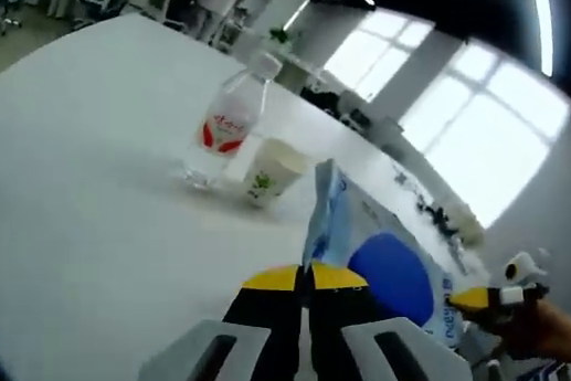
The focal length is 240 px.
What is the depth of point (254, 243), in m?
0.270
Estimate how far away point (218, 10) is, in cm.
201.6
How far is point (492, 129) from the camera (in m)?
1.852
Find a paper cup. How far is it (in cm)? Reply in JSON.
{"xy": [268, 169], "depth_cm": 29.1}
